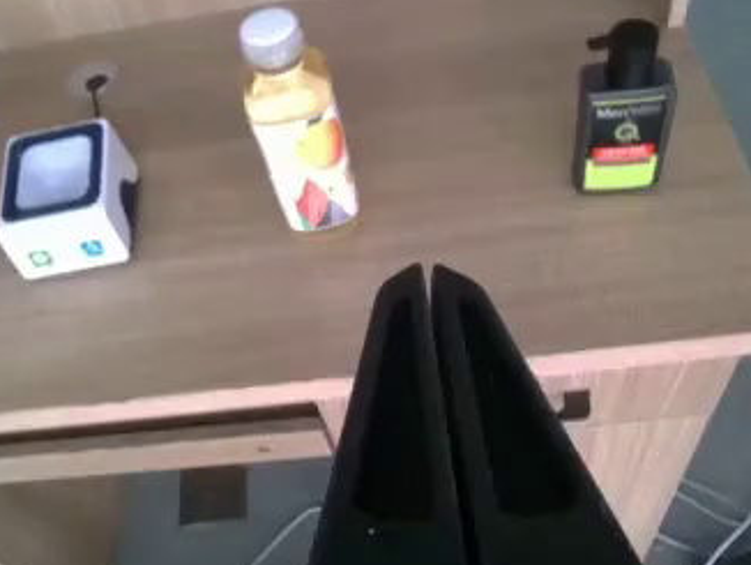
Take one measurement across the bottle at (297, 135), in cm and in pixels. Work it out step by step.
Actual span ≈ 17.3 cm
Edge pixels: (267, 10), (321, 229)
Apparent span = √((321 − 267)² + (229 − 10)²) = 226 px
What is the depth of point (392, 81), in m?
0.726
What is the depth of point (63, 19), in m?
0.803
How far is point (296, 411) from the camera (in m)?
0.620
